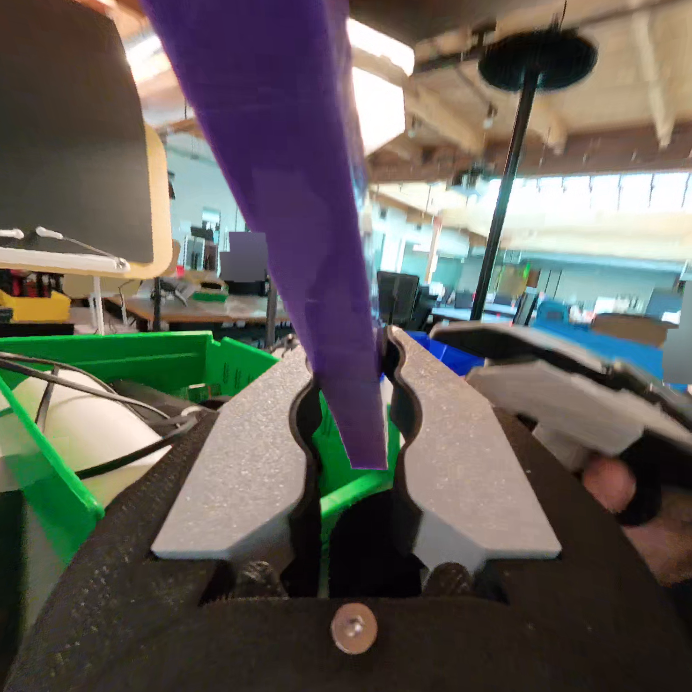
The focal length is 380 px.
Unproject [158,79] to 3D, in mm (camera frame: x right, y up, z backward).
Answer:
(-2112, 2984, -4604)

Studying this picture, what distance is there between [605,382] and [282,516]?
187 mm

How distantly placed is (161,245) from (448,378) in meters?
0.602

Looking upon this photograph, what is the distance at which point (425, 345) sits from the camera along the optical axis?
106.2cm

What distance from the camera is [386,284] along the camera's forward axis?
7.563ft

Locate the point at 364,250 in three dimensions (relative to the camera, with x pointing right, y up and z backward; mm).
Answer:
(3, 17, -69)

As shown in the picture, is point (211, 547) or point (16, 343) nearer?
point (211, 547)

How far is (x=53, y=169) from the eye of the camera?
0.513 metres

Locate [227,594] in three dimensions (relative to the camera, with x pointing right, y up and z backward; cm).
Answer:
(-2.0, -4.3, -6.2)

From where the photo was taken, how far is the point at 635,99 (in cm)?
430.8

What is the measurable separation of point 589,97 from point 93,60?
5.523 metres

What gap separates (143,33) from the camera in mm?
3454

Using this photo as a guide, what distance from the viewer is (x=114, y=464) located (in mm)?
210

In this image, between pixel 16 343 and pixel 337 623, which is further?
pixel 16 343

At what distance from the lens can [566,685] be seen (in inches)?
1.61

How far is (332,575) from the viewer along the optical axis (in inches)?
6.89

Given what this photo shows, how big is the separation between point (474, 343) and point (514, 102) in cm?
591.3

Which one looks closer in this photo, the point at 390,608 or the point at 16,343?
the point at 390,608

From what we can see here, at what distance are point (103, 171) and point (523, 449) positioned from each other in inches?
25.68

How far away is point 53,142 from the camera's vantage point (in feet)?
1.696

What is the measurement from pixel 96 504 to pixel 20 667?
4.20 inches
